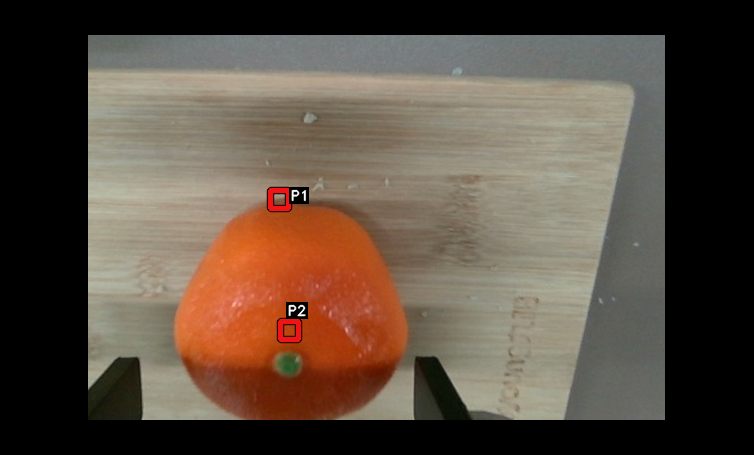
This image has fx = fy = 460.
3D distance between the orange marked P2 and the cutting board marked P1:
6.1 centimetres
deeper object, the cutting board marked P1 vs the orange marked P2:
The cutting board
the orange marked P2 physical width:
7.0 centimetres
